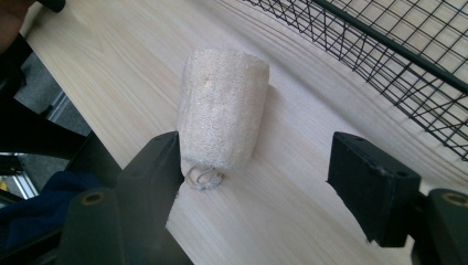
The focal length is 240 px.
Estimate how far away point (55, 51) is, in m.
0.305
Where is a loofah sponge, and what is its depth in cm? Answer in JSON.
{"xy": [226, 74], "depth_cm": 15.6}
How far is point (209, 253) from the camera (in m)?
0.201
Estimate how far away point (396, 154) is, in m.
0.169
